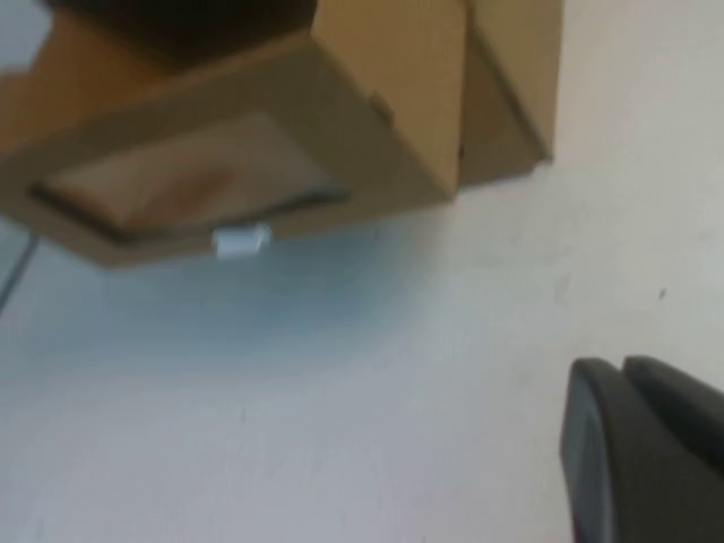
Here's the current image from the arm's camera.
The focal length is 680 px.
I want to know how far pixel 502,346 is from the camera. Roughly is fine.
44cm.
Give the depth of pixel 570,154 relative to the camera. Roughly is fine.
53cm.
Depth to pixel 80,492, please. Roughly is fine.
56cm.
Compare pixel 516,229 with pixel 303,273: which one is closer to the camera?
Pixel 516,229.
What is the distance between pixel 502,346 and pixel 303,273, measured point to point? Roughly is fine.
22cm.
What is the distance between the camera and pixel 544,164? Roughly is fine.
53cm.
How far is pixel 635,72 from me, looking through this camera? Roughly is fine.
56cm.
